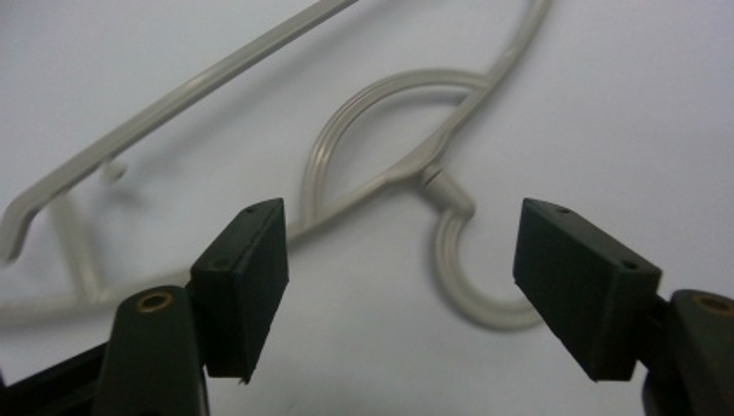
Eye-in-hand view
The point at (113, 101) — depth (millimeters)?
around 215 mm

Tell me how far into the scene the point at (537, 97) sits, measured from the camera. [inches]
around 8 in

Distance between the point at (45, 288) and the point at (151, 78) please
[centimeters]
around 12 cm

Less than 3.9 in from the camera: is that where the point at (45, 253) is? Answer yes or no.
no

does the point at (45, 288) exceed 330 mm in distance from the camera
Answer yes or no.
no

